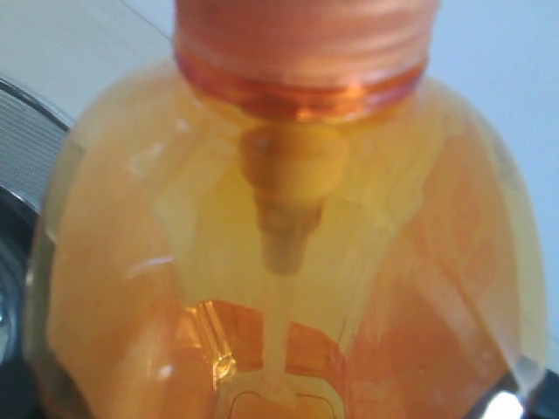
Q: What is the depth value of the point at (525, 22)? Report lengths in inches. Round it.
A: 12 inches.
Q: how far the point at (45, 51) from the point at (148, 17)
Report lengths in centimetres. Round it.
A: ~13 centimetres
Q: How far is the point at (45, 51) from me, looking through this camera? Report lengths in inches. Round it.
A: 14 inches.
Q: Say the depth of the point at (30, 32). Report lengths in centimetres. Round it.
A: Somewhere near 35 centimetres.
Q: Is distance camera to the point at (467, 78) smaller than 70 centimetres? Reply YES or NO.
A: YES
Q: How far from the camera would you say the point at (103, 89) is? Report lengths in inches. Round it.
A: It's roughly 14 inches from the lens.
